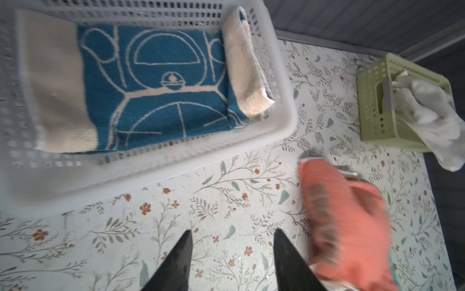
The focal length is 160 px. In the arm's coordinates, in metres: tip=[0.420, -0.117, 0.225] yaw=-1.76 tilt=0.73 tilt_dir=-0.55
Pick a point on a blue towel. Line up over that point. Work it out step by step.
Blue towel: pixel (161, 83)
Where the gripper would land: (194, 202)
Error right in the image ~ -0.065 m
Error up in the image ~ 0.182 m
Image right, in the arm's axes = (cos(yaw), sin(yaw)) = (cos(-1.76), sin(-1.76)) = (-0.188, -0.982)
Image up, in the arm's axes = (-sin(yaw), cos(yaw)) = (0.982, -0.188)
Move = error right * image right + error up * image up = -0.065 * (-0.188, -0.982) + 0.182 * (0.982, -0.188) = (0.191, 0.030) m
New position = tip + move = (0.420, -0.117) + (0.191, 0.030) = (0.611, -0.087) m
Distance to move = sqrt(0.191**2 + 0.030**2) = 0.193 m
Lined up before the move (within 0.02 m)? 0.193 >= 0.02, so no
